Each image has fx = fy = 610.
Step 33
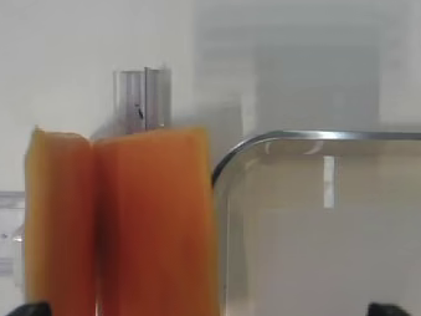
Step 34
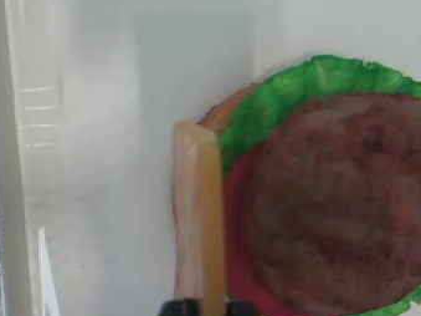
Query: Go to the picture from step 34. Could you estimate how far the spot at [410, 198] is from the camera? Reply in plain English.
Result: The camera is 234 mm from the spot at [410, 198].
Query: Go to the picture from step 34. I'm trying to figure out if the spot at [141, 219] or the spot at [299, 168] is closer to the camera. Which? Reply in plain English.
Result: The spot at [299, 168] is closer to the camera.
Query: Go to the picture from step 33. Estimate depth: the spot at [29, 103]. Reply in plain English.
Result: Depth: 251 mm.
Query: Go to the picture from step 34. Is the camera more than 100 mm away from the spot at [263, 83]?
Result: Yes
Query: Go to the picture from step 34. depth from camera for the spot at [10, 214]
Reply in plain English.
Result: Its depth is about 242 mm.
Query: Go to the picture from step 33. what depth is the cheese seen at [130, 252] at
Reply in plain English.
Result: Depth: 199 mm.
